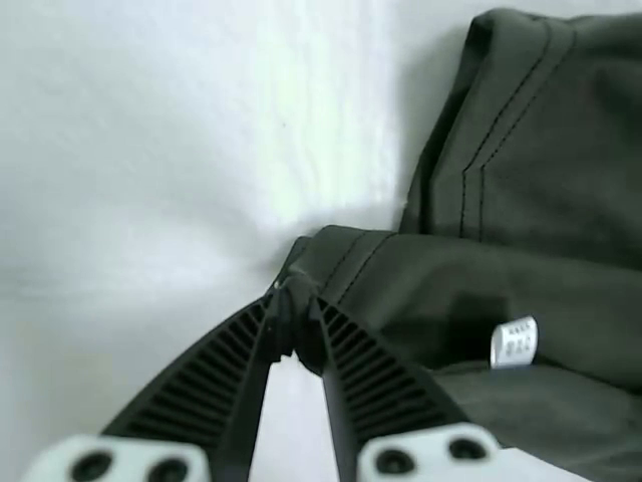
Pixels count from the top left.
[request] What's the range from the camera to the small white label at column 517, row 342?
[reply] Maybe 14.9 centimeters.
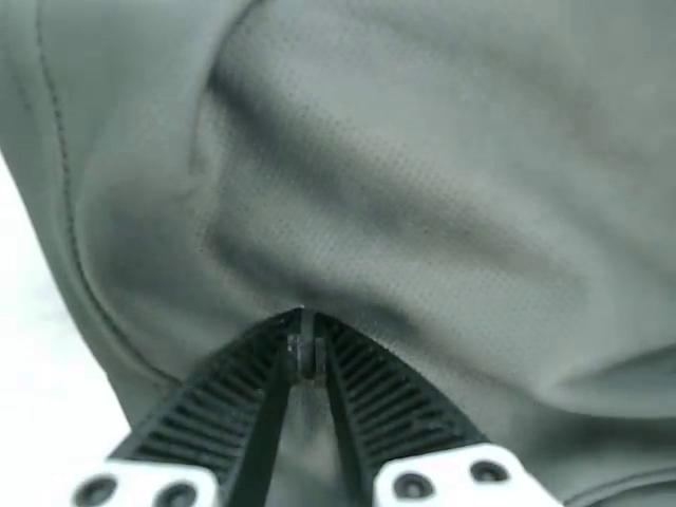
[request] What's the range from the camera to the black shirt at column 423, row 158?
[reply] Maybe 10.4 centimeters.
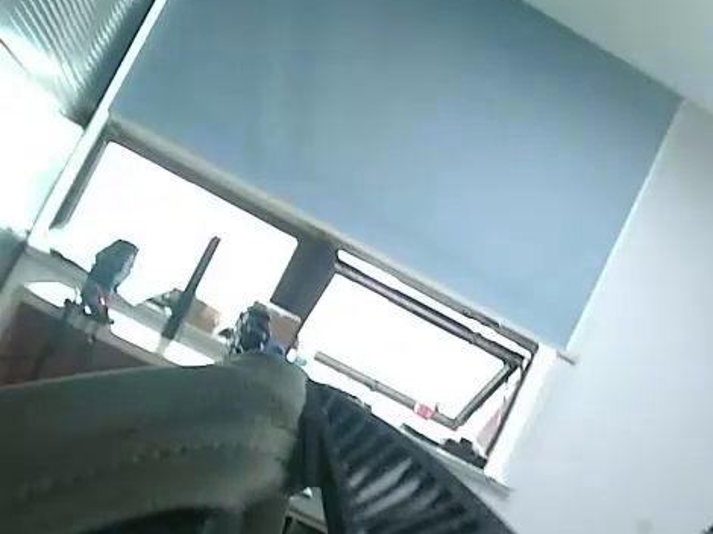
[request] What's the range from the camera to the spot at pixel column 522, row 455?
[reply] Maybe 257.6 centimeters.
